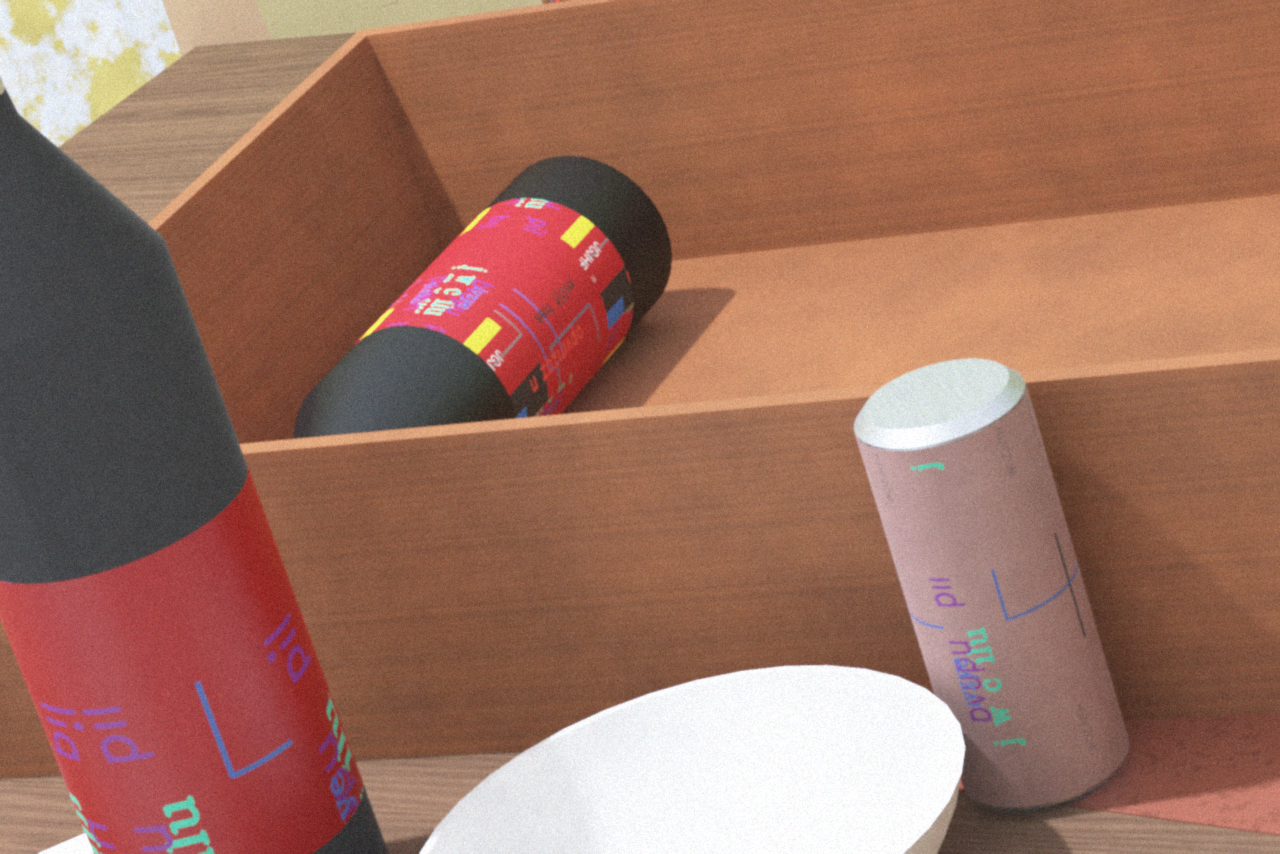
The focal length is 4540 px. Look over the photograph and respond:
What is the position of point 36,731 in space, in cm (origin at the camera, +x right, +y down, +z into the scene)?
(-21.5, 10.8, 161.2)

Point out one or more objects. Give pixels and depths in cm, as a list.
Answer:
- can (993, 583): 135.0 cm

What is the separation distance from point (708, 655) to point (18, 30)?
2.815 metres

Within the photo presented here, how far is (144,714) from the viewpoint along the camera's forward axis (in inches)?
54.48

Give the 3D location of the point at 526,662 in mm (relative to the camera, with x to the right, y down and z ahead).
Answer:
(-38, 78, 1508)

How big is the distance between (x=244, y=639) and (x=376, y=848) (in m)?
0.096

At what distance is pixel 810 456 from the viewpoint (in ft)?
4.665

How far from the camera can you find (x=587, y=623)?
149.0 centimetres

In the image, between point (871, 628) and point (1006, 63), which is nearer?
point (871, 628)

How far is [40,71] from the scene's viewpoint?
4.213m

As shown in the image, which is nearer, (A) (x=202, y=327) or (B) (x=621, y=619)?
(B) (x=621, y=619)

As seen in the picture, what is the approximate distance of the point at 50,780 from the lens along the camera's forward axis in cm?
161.8

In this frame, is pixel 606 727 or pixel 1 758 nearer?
pixel 606 727

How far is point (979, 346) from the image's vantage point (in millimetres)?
1715

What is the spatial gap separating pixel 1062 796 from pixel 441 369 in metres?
0.381

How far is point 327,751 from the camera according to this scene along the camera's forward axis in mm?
1421

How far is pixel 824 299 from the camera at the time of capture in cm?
180.2

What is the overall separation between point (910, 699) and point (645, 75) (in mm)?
531
